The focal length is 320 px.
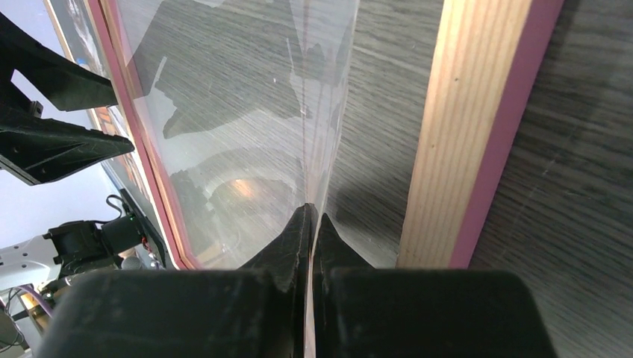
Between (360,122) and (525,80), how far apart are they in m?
0.054

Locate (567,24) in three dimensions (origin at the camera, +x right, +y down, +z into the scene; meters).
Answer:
(0.051, -0.032, 0.065)

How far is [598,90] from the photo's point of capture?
65mm

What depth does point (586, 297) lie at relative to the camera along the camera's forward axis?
8.1cm

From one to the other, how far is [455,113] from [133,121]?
32.1 centimetres

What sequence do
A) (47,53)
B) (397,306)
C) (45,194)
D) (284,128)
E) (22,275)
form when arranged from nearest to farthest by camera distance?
(397,306) < (284,128) < (47,53) < (22,275) < (45,194)

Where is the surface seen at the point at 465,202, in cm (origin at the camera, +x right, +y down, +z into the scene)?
(4.1, 0.6, 9.0)

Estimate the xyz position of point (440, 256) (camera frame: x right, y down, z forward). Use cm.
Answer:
(3.9, 2.5, 10.3)

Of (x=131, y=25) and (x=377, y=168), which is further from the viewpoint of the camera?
(x=131, y=25)

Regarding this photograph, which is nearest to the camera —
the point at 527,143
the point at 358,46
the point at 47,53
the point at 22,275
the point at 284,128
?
the point at 527,143

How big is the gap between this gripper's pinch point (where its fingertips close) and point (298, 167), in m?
0.024

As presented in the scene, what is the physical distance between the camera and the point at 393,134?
108mm

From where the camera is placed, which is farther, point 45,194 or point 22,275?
point 45,194

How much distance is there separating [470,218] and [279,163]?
10.0cm

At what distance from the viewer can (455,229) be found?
0.095 metres

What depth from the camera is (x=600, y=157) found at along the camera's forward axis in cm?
6.9

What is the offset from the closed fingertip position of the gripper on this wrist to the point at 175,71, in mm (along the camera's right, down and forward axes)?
(-98, -93, 76)

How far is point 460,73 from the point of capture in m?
0.078

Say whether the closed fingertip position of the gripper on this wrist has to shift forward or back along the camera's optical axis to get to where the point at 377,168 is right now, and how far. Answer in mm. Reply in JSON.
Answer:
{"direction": "back", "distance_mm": 31}

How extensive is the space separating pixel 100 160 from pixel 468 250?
0.314 metres

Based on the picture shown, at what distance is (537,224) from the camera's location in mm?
84

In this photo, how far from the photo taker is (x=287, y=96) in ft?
0.466

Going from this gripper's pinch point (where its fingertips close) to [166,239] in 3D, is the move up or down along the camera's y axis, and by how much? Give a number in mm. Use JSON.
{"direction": "down", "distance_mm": 56}

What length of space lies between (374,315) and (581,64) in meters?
0.070

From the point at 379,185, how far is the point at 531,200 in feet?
0.164

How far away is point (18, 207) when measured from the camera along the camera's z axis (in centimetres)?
75.1
